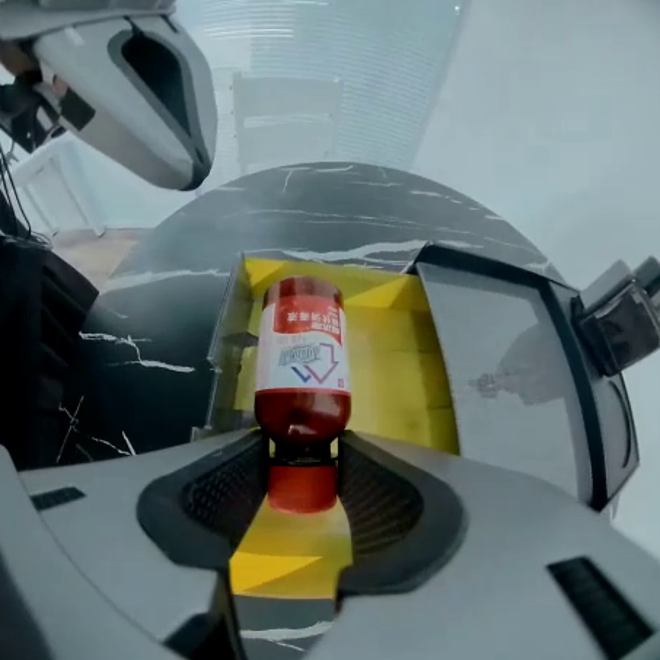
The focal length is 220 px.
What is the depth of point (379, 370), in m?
0.17
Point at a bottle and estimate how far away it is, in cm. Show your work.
Pixel: (303, 389)
Edges: (257, 394), (350, 394)
Size in pixels = 350 - 257 = 93 px
True size: about 4.5 cm
Distance from the camera = focal length * true size / size in pixels = 220 * 4.5 / 93 = 10.6 cm
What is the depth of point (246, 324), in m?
0.17
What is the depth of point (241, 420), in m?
0.14
